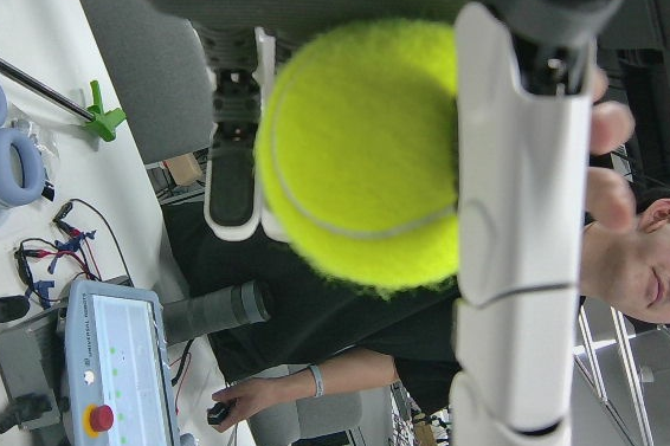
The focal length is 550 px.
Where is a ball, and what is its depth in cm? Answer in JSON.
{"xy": [360, 155], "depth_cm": 10.6}
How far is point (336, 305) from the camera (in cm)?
101.5
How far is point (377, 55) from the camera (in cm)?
10.0
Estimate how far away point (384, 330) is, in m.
1.04
